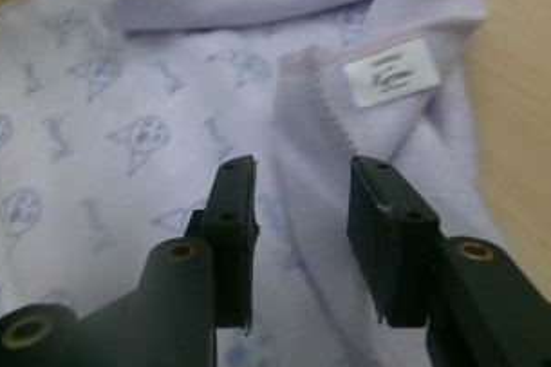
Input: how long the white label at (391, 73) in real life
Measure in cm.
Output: 3.0 cm
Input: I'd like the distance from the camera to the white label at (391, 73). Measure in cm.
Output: 13.5 cm
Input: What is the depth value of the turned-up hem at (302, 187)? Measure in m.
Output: 0.131 m
